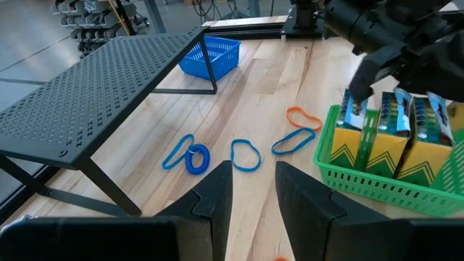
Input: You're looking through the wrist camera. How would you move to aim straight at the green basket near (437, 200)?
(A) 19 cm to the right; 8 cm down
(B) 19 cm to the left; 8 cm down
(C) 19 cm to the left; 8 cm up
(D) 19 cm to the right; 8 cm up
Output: A
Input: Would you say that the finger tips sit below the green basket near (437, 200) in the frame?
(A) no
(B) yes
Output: A
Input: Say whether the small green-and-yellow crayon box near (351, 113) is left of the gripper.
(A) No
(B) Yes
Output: A
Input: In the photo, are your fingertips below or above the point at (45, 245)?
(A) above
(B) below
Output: A
